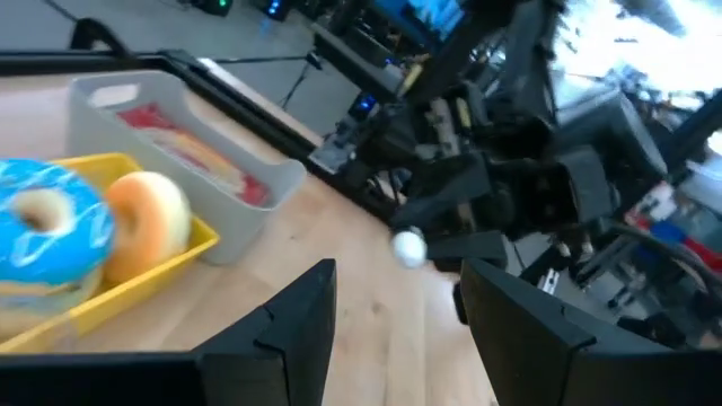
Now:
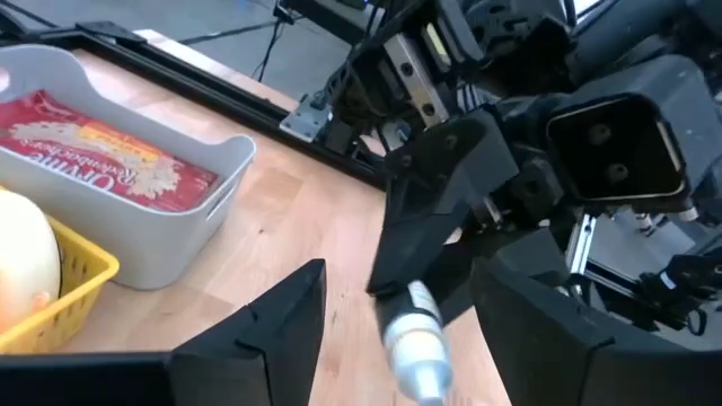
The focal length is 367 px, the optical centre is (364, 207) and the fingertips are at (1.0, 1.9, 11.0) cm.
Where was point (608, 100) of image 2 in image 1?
[551, 166]
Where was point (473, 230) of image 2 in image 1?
[457, 230]
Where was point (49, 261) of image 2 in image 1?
[184, 224]
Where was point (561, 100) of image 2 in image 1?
[528, 163]
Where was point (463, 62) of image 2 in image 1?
[476, 126]
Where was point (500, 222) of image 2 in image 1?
[474, 227]
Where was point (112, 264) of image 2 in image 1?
[214, 237]
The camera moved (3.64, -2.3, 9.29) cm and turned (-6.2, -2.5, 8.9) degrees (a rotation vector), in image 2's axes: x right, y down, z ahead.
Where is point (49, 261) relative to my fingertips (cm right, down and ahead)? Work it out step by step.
Match in image 1: (184, 224)
Lens distortion: small
Without the rotation = (184, 224) rotated by (6.2, 2.5, -8.9) degrees = (206, 210)
Parallax in x = 206 - 49 = 157 px
Pixels from centre = 206 - 364 = -158 px
Depth = (focal length * move right - pixels from centre * move ahead) / parallax = (367 * 3.64 - (-158) * 9.29) / 157 = (1335.88 - (-1467.82)) / 157 = 2803.7 / 157 = 17.9 cm
Right of the camera ~ -15.6 cm
Down from the camera ~ 2.7 cm
Offset = (right, down, depth) - fingertips = (-15.6, 2.7, 17.9) - (1.0, 1.9, 11.0) = (-16.6, 0.8, 6.9) cm
Between the fingers? no
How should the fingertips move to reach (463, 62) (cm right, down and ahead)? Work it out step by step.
Match in image 1: (476, 126)
Lens distortion: small
Without the rotation = (476, 126) rotated by (6.2, 2.5, -8.9) degrees = (480, 63)
Parallax in x = 480 - 463 = 17 px
Pixels from centre = 480 - 364 = 116 px
Depth = (focal length * move right - pixels from centre * move ahead) / parallax = (367 * 3.64 - 116 * 9.29) / 17 = (1335.88 - 1077.64) / 17 = 258.24 / 17 = 15.2 cm
Right of the camera = (x - centre x) * depth / focal length = (463 - 364) * 15.2 / 367 = 4.1 cm
Down from the camera = (y - centre y) * depth / focal length = (62 - 207) * 15.2 / 367 = -6.0 cm
Offset = (right, down, depth) - fingertips = (4.1, -6.0, 15.2) - (1.0, 1.9, 11.0) = (3.1, -7.9, 4.2) cm
Between the fingers? no
